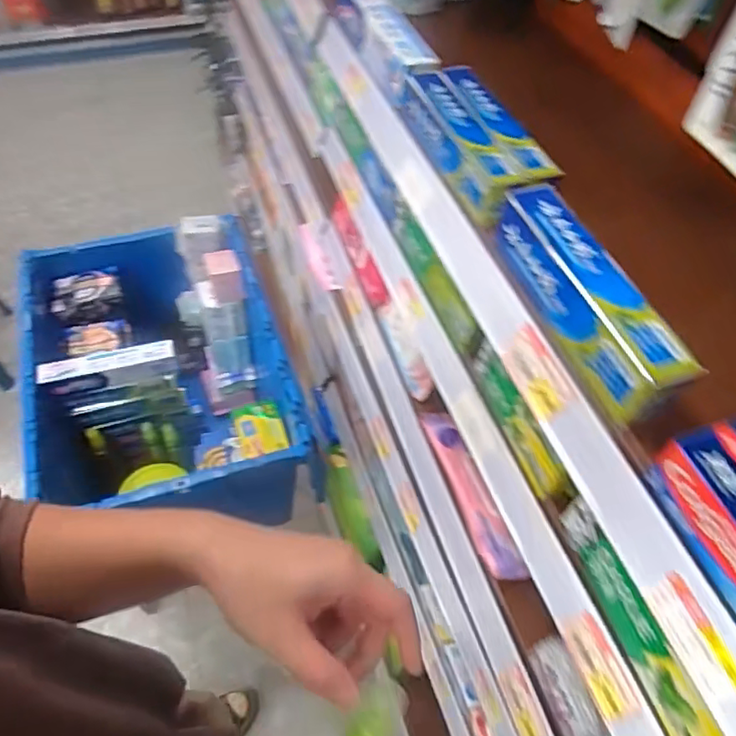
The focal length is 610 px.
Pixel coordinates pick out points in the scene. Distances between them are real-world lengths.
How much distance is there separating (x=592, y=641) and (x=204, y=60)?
7.680 ft

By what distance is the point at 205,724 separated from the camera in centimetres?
63.8

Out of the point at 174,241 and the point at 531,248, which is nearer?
the point at 531,248

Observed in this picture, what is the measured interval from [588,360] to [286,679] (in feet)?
4.467

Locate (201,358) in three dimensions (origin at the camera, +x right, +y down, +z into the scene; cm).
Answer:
(-40.3, -2.4, 146.9)

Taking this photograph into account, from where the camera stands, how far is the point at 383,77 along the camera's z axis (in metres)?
0.676

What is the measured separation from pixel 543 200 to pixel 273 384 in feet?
3.214

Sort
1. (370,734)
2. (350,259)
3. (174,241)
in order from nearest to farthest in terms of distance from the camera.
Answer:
(370,734) → (350,259) → (174,241)

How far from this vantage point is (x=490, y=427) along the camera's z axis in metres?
0.600

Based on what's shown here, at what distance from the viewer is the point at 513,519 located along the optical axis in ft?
1.883

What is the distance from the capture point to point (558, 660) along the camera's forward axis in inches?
23.10

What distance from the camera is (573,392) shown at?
435 mm

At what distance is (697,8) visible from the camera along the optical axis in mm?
511

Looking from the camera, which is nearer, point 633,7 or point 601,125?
point 633,7

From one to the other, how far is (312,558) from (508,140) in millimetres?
392

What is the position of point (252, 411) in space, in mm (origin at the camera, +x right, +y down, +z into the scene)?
(-209, 79, 1096)

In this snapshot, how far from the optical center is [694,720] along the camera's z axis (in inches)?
16.29

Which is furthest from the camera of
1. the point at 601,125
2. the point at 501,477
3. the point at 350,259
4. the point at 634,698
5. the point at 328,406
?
the point at 328,406

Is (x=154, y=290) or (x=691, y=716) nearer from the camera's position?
(x=691, y=716)

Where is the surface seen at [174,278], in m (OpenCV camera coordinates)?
(-0.446, -0.206, 1.389)

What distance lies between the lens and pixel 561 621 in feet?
1.708

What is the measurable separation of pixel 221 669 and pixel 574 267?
1.451 meters

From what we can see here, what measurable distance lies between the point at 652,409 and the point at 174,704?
0.439 meters
